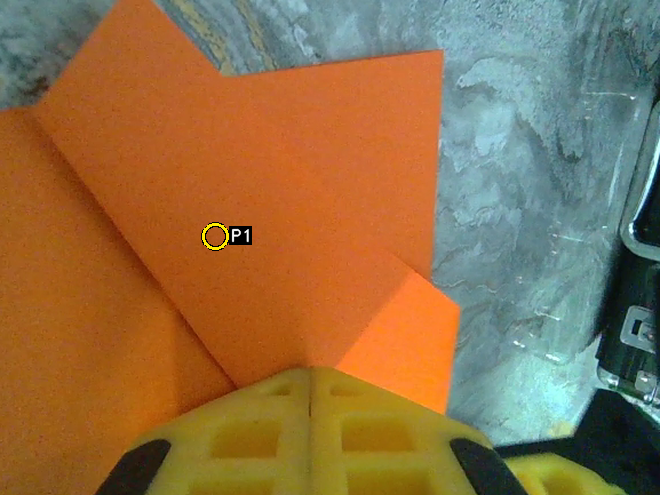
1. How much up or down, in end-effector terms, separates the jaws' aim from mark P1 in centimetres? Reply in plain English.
4.1cm up in the tool frame.
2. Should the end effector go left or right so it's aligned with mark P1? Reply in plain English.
Left, no doubt.
